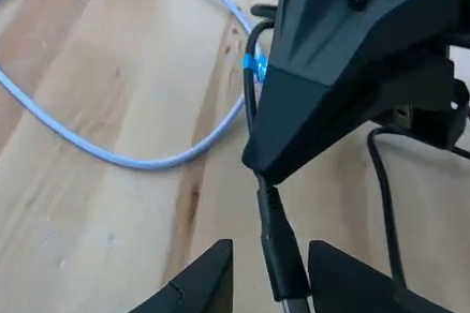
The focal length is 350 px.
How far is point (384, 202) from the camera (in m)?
0.202
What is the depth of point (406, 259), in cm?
18.8
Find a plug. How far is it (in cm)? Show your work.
Position in the image: (295, 309)
Endpoints: (264, 255), (297, 248)
Span in the image = sqrt((297 - 264)^2 + (255 - 248)^2) = 34 px
Physical span ≈ 1.0 cm
Distance from the camera = focal length * physical span / span in the image = 350 * 1.0 / 34 = 10.3 cm
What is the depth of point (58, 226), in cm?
14.2
